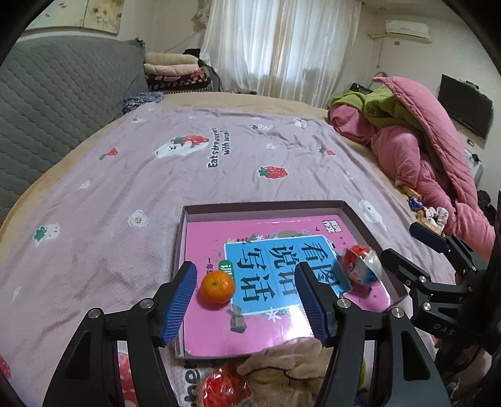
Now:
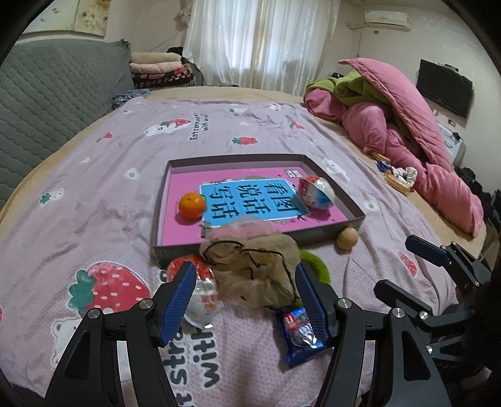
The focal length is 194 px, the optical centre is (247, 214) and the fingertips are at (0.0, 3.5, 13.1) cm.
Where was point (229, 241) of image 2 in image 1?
[273, 367]
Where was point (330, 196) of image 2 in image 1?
[377, 274]
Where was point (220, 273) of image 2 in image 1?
[258, 385]
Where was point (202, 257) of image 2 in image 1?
[240, 375]
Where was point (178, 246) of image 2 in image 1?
[208, 358]
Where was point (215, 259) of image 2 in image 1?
[256, 378]
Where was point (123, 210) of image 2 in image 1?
[129, 274]
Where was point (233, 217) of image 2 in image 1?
[267, 299]
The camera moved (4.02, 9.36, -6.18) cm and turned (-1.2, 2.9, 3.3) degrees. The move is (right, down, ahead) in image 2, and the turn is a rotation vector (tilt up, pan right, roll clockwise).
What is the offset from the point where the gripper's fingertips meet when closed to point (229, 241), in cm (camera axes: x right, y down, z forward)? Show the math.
Same point in image 1: (273, 367)
Lens distortion: too large to triangulate
Depth ~ 18.3 cm
Right of the camera = (x - centre x) * depth / focal length = (229 - 247) * 18.3 / 194 = -1.7 cm
Down from the camera = (y - centre y) * depth / focal length = (241 - 214) * 18.3 / 194 = 2.5 cm
From the fingertips = (right, down, depth) - fingertips = (-1.7, 2.5, 18.3) - (0.0, 3.5, 13.1) = (-1.7, -1.0, 5.2) cm
Would the fingertips close on that exact spot? no
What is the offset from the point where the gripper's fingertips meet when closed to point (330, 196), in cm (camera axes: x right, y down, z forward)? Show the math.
Same point in image 1: (377, 274)
Lens distortion: too large to triangulate
Depth ~ 27.7 cm
Right of the camera ~ 12.7 cm
Down from the camera ~ -2.8 cm
From the fingertips = (right, down, depth) - fingertips = (12.7, -2.8, 27.7) - (0.0, 3.5, 13.1) = (12.7, -6.3, 14.6) cm
Would the fingertips close on that exact spot? no
